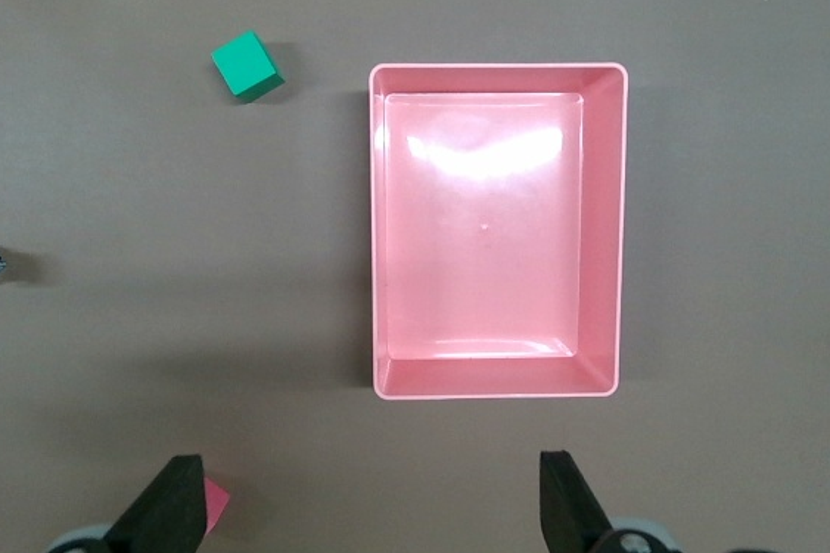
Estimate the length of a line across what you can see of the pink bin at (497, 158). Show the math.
Actual size ≈ 33.1 cm
Edges: (499, 65), (499, 397)
Size in the image = 397 − 65 = 332 px
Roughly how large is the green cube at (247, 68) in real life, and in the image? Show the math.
Actual size ≈ 6.0 cm
Edges: (232, 42), (263, 95)
Size in the image = √((263 − 232)² + (95 − 42)²) = 61 px
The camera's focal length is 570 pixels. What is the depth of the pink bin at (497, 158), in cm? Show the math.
Depth = focal length × actual size / size in the image = 570 × 33.1 / 332 = 56.8 cm
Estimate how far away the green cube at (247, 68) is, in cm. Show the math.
Depth = focal length × actual size / size in the image = 570 × 6.0 / 61 = 56.1 cm
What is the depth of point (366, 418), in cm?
66.7
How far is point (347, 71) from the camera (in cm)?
62.0
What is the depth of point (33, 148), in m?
0.63
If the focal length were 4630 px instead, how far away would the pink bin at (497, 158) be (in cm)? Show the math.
Depth = focal length × actual size / size in the image = 4630 × 33.1 / 332 = 461.6 cm
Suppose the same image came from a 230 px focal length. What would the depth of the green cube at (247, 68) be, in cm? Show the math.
Depth = focal length × actual size / size in the image = 230 × 6.0 / 61 = 22.6 cm
